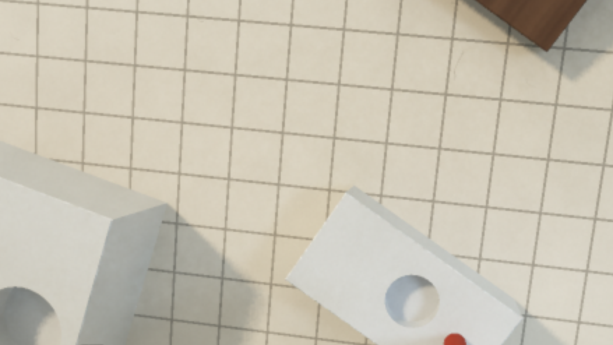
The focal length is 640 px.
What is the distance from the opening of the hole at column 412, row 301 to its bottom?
0.8 centimetres
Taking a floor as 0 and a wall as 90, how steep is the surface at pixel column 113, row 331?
90°
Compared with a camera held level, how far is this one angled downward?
78°
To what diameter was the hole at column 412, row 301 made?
2.1 centimetres
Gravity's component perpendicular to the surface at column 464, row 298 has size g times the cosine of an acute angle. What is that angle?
0°
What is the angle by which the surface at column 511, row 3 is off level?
9°
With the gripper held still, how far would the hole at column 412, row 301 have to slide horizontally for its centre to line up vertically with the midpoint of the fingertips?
1.7 centimetres
